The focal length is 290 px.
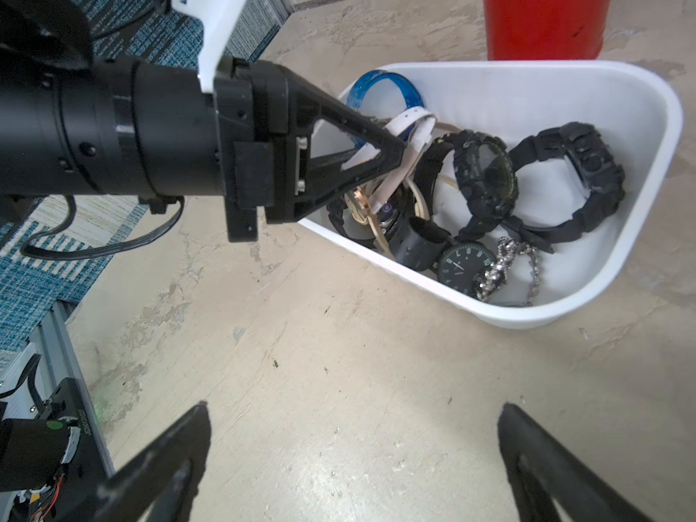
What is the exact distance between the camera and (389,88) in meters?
0.286

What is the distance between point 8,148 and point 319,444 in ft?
0.763

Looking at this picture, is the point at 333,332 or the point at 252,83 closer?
the point at 252,83

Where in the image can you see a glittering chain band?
[506,266]

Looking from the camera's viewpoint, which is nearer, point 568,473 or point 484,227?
point 568,473

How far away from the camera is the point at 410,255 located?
0.179 meters

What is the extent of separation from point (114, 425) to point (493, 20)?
0.549m

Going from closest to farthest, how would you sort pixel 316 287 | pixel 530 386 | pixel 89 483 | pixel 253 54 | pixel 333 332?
pixel 530 386 < pixel 333 332 < pixel 316 287 < pixel 89 483 < pixel 253 54

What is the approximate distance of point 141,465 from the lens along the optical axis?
0.071 metres

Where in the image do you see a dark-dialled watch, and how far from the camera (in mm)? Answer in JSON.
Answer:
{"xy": [464, 266], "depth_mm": 199}

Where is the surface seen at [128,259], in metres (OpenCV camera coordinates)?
(-0.366, -0.002, 0.498)

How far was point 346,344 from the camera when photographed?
0.251 m

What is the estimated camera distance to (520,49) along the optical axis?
9.70 inches

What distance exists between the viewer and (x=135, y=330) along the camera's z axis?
1.329 feet

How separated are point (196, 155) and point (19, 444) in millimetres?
385

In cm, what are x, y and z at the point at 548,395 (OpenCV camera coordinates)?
(12.2, 7.6, 17.5)

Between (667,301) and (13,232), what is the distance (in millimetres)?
786

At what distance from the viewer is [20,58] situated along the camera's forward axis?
113 millimetres

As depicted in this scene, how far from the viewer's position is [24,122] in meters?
0.115
